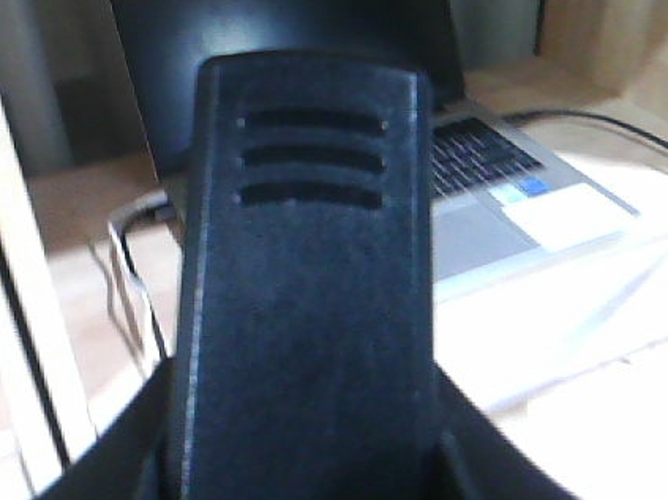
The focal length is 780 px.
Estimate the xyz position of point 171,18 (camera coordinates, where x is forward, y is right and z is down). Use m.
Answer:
(0.637, -0.136, -0.194)

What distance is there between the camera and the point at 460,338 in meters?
0.584

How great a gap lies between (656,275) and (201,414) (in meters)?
0.633

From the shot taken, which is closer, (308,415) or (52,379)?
(308,415)

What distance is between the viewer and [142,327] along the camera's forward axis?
509 mm

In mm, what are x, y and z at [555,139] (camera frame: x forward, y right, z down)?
(719, 201, -101)

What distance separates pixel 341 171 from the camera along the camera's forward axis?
3.83 inches

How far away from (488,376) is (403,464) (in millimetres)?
552

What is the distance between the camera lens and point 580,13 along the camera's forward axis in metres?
0.804

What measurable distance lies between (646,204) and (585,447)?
25.1 cm

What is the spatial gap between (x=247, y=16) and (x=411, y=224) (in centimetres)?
60.3

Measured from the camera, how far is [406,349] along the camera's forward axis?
3.74 inches

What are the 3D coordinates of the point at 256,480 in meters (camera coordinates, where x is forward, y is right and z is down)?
(0.091, -0.009, 0.027)

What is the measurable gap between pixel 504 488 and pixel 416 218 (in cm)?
3.2

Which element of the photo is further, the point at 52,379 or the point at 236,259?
the point at 52,379

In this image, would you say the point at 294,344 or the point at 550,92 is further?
the point at 550,92

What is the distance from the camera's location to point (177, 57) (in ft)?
2.110

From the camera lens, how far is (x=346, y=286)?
9.5 cm

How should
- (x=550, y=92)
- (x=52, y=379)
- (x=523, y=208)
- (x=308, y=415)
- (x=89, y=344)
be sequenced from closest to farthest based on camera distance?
(x=308, y=415), (x=52, y=379), (x=89, y=344), (x=523, y=208), (x=550, y=92)

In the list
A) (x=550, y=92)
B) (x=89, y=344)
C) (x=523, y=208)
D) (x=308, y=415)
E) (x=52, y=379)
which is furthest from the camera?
(x=550, y=92)

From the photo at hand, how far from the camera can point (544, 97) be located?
2.595ft

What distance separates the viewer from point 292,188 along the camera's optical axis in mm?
96

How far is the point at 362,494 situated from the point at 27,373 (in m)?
0.381
